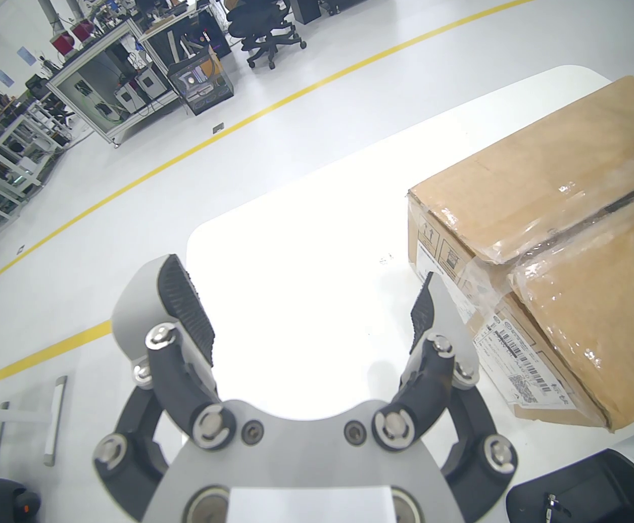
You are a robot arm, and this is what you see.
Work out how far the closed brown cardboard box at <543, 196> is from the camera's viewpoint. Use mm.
Looks like 215 millimetres.
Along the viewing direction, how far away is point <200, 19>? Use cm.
The camera is 270 centimetres from point <200, 19>.
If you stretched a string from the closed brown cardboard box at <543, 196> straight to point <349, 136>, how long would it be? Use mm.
Around 1513 millimetres, point to point.
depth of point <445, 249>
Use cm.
25 centimetres.
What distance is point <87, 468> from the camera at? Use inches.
About 39 inches from the camera.
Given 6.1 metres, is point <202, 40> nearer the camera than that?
yep
